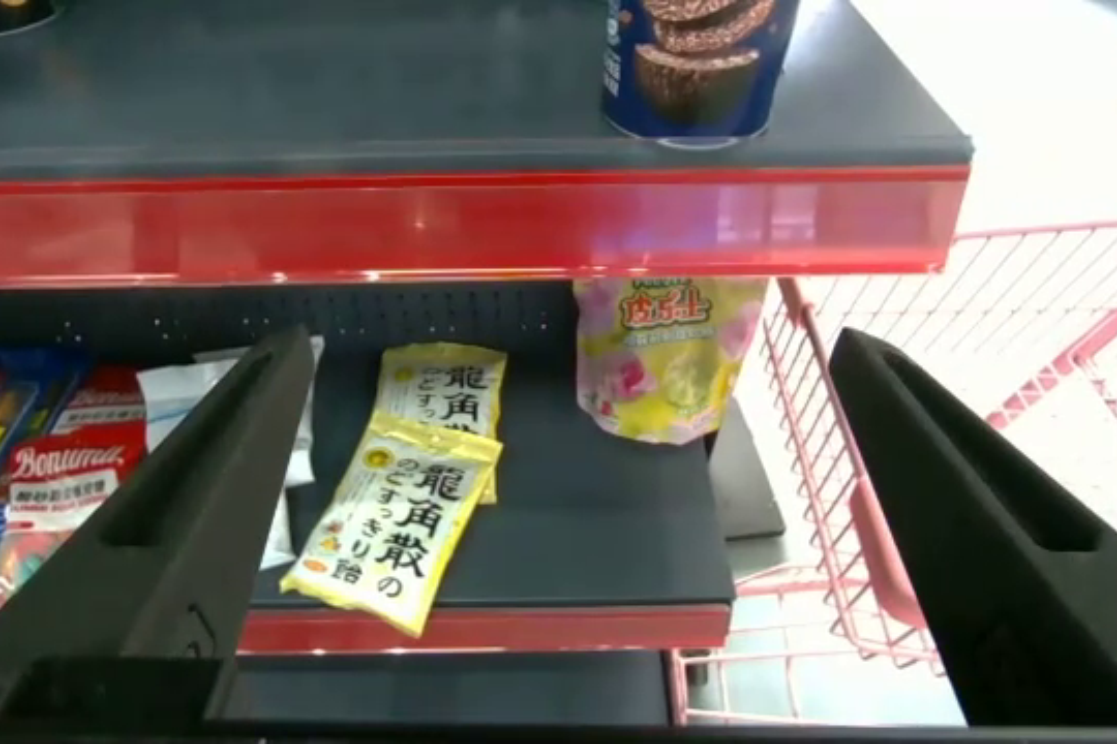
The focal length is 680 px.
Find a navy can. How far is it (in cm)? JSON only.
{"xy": [696, 50], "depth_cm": 22.0}
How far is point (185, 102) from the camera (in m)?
0.280
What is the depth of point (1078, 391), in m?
0.659
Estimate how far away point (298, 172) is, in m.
0.244
